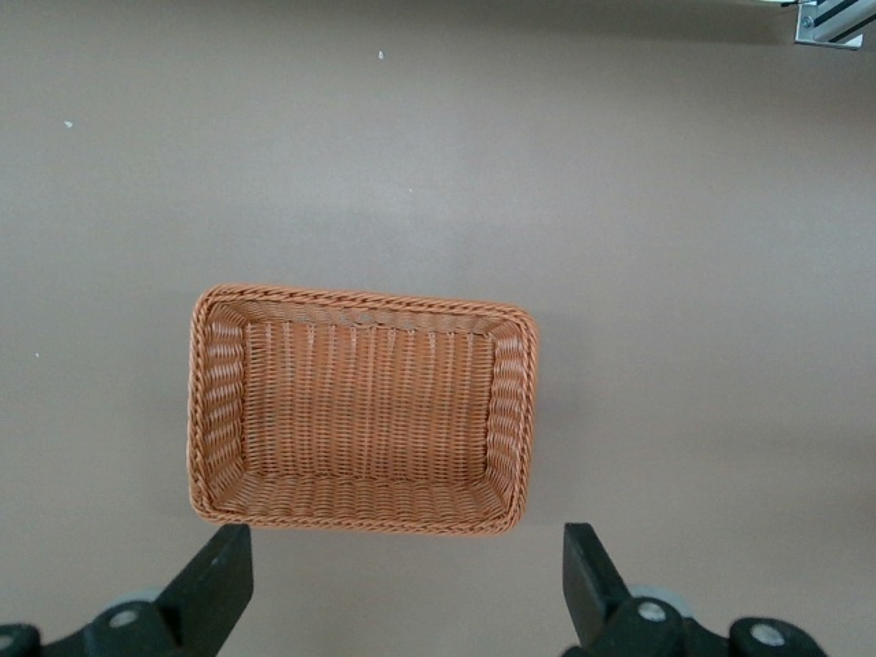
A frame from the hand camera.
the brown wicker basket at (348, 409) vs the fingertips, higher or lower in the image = higher
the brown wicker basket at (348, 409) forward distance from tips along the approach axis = 43 cm
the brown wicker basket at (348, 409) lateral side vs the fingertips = left
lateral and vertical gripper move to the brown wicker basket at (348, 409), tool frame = 10 cm left, 6 cm down
